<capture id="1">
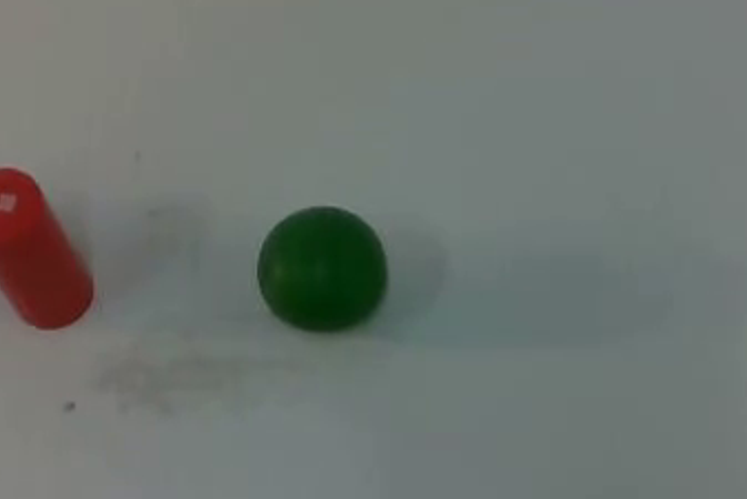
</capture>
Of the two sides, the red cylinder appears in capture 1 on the left.
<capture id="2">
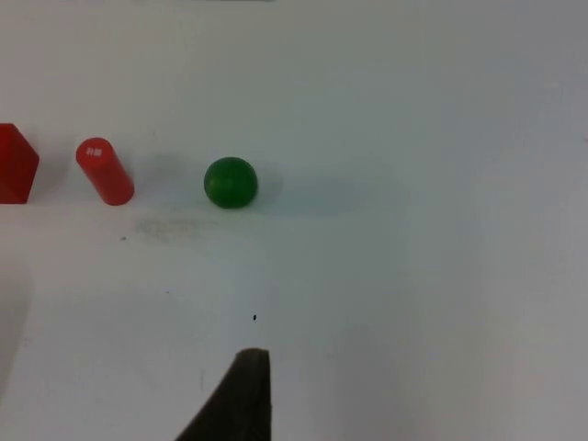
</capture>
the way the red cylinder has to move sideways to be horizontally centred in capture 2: right.
